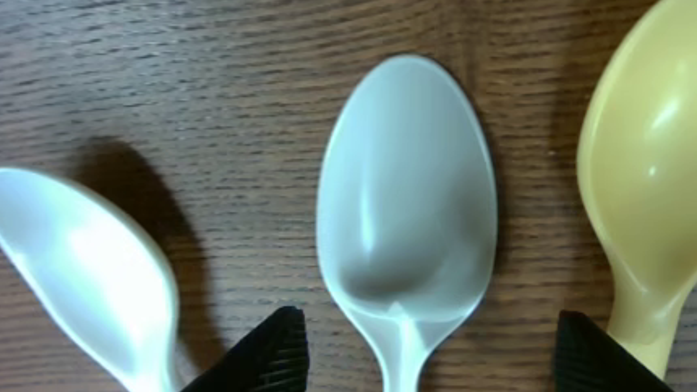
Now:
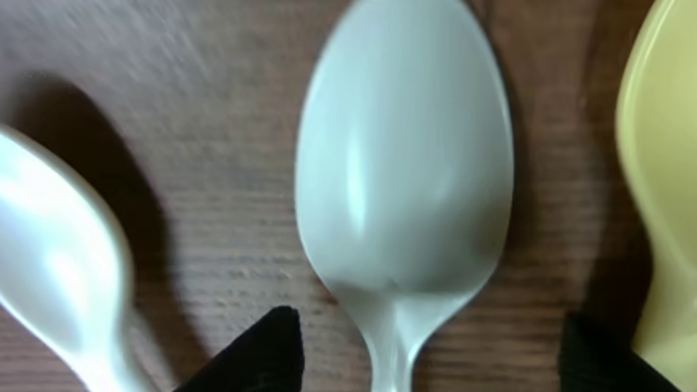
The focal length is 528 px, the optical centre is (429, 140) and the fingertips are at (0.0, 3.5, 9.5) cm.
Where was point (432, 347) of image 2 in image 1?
[434, 362]
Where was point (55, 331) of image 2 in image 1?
[114, 357]
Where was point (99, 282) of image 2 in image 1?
[151, 313]
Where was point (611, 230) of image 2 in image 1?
[582, 257]
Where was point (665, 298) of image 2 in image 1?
[625, 314]
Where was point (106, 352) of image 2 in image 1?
[156, 375]
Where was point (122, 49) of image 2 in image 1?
[171, 118]
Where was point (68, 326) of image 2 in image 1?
[124, 352]
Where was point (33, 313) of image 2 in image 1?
[93, 341]
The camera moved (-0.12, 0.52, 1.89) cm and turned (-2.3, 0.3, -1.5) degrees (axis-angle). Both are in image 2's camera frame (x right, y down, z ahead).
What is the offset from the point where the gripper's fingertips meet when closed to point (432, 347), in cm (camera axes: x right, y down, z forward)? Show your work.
Same point in image 1: (434, 362)
Lens distortion: small, but the parallax is too slight for a reliable depth
Depth ≈ 10.5 cm
Right of the camera = (x - centre x) × depth / focal length = (432 - 429) × 10.5 / 528 = 0.1 cm
Down from the camera = (y - centre y) × depth / focal length = (347 - 140) × 10.5 / 528 = 4.1 cm
Offset = (right, down, depth) - fingertips = (0.1, 4.1, 10.5) - (0.0, 3.5, 9.5) = (0.1, 0.6, 1.0) cm
Is that point where the fingertips would close? maybe
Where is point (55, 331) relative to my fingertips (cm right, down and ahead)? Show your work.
Same point in image 1: (114, 357)
Lens distortion: small
Without the rotation = (114, 357) rotated by (2.3, -0.3, 1.5) degrees = (110, 325)
Disparity in x = 110 - 55 = 55 px
Pixels from centre = 110 - 429 = -319 px
Depth = (focal length × move right - pixels from centre × move ahead) / disparity = (528 × (-0.12) - (-319) × 1.89) / 55 = (-63.36 - (-602.91)) / 55 = 539.55 / 55 = 9.8 cm
Right of the camera ≈ -7.1 cm
Down from the camera ≈ 3.6 cm
Offset = (right, down, depth) - fingertips = (-7.1, 3.6, 9.8) - (0.0, 3.5, 9.5) = (-7.1, 0.1, 0.3) cm
Is that point where the fingertips would close? no
